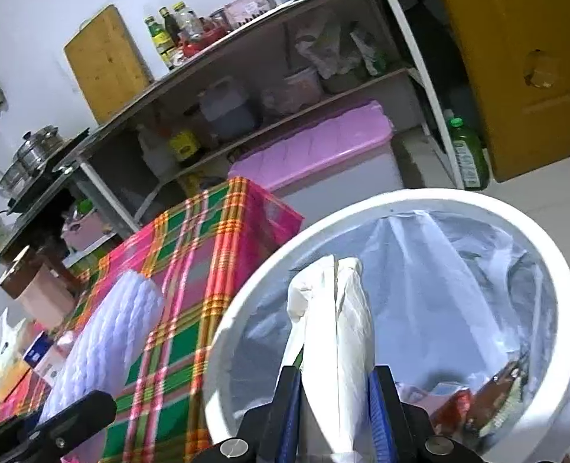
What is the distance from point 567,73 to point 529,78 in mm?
151

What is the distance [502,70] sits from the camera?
0.800 metres

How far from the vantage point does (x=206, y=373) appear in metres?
0.239

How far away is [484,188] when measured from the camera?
3.329 feet

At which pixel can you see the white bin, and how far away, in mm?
[559,305], 141 mm

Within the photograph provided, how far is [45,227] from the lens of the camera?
1.304 meters

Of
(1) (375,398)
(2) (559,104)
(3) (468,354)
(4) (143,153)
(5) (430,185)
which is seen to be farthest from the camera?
(4) (143,153)

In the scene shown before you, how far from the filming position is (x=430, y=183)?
1176 millimetres

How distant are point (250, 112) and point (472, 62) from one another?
741 mm

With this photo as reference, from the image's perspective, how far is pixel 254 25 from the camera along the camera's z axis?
31.01 inches

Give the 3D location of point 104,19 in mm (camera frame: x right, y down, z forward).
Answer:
(-731, -861, 1136)

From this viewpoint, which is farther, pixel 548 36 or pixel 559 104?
pixel 559 104

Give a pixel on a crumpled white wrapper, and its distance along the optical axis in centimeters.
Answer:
(341, 358), 11.0 centimeters

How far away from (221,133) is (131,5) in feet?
2.245

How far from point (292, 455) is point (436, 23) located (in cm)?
119.1

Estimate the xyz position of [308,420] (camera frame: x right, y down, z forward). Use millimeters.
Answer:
(6, 54, 95)

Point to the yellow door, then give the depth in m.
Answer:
[541, 9], 0.681 m

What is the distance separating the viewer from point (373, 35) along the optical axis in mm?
1082

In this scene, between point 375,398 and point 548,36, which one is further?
point 548,36

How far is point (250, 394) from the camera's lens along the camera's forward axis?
24.6 cm
